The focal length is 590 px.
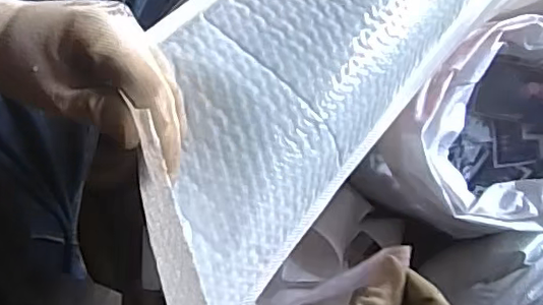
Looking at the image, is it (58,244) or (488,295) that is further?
(488,295)

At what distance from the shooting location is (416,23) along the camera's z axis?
42.1cm

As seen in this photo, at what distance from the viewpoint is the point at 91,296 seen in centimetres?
47.5

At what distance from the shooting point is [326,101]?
38.1 cm

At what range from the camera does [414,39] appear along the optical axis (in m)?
0.421

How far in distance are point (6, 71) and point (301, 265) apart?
514mm

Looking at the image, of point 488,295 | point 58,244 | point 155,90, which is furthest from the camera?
point 488,295

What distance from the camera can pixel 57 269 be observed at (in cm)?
45.1

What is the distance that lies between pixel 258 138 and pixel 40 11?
0.478 ft

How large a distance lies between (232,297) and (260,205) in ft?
0.185

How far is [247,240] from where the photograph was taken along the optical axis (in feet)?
1.169

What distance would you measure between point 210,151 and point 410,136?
359 millimetres

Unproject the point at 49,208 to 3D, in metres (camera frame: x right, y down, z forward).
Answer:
(-0.184, 0.046, 0.483)

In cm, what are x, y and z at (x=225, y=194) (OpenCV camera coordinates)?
(-2.9, 2.5, 35.7)

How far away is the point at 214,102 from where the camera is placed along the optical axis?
0.368 meters

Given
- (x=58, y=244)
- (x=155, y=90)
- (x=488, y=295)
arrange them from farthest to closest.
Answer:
(x=488, y=295) > (x=58, y=244) > (x=155, y=90)

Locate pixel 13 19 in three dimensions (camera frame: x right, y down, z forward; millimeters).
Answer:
(-135, -69, 297)

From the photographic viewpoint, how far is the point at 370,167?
0.759m

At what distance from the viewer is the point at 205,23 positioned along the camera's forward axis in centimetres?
38.5

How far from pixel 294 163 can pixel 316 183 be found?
0.026 meters

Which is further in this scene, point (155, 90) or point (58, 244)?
point (58, 244)

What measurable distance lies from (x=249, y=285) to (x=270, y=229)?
3.6 centimetres
